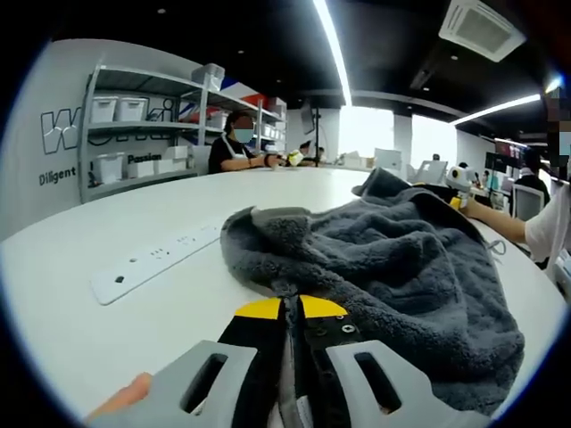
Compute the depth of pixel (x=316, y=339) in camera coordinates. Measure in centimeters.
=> 6.6 cm.
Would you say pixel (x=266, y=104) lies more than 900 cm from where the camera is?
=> No.
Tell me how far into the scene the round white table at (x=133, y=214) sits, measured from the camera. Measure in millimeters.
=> 293 mm.
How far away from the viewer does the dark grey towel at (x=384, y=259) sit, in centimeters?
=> 12.0 cm.
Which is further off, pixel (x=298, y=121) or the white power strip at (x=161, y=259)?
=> Pixel (x=298, y=121).
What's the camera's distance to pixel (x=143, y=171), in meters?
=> 1.495 m.
